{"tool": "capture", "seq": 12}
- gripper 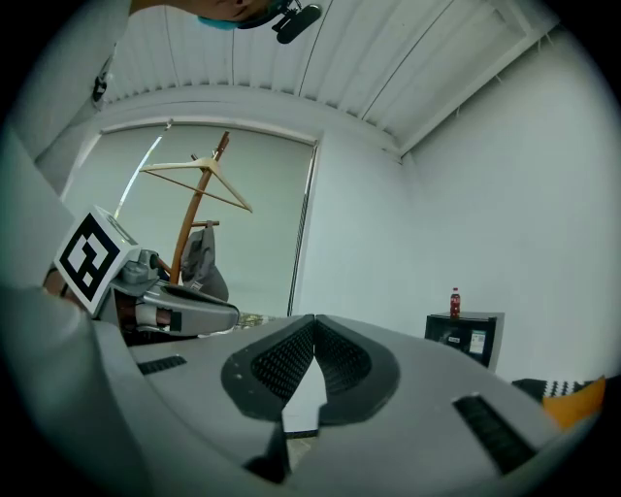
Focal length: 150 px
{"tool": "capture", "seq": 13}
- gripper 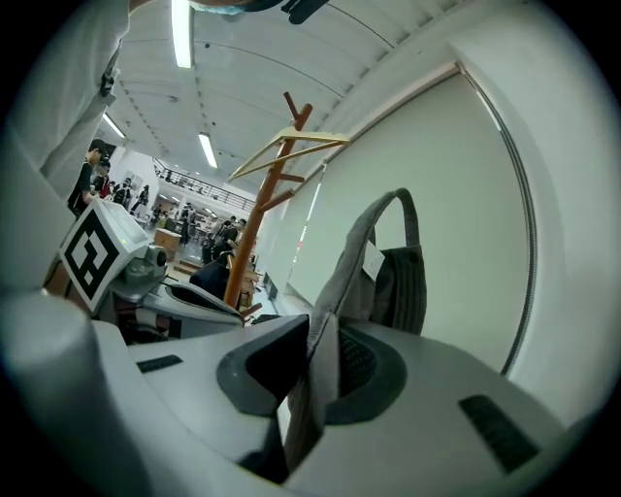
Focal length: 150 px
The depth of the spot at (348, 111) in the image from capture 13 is 1127 mm.
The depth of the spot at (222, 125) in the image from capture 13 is 1734 mm.
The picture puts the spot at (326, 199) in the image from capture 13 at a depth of 1439 mm.
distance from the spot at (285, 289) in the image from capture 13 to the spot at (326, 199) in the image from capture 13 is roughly 1149 mm
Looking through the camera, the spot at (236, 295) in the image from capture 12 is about 905 mm away.
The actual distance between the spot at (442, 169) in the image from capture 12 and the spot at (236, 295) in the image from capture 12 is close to 2010 mm.
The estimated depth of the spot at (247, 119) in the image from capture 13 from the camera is 1612 mm.
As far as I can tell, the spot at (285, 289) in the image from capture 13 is 1726 mm from the camera.
